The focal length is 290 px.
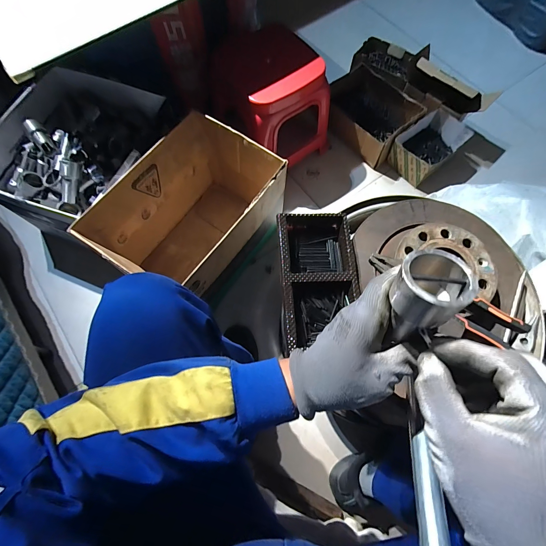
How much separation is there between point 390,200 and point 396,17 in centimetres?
104.6

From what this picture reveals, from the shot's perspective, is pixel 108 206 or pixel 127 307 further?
pixel 108 206

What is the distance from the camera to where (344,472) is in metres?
0.623

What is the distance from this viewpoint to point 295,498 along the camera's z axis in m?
0.638

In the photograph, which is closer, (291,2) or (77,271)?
(77,271)

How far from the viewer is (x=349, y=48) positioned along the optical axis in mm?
1052

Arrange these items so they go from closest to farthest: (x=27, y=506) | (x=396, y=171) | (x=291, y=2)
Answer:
(x=27, y=506)
(x=396, y=171)
(x=291, y=2)

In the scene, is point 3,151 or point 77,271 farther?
point 77,271

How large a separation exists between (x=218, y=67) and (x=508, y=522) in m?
0.890

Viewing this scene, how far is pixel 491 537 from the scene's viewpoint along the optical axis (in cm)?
16.6

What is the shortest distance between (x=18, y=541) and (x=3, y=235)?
0.800 meters

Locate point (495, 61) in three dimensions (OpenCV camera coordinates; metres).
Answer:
(0.809, -0.768, 1.064)

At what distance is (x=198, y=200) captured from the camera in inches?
34.50

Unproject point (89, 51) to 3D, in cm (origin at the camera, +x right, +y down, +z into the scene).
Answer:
(-38.1, -45.9, 60.7)

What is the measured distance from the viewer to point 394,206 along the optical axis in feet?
1.648

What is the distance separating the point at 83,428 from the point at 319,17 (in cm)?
147.1

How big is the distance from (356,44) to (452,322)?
1.118m

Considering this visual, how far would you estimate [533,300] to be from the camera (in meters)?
0.464

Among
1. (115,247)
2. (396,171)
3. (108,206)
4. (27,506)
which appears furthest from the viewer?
(396,171)

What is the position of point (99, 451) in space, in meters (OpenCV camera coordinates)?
(-0.132, 0.136, 0.223)

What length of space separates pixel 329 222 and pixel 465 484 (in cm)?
39.1

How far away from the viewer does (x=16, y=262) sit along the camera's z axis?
2.397 feet

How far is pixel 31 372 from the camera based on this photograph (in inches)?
22.19
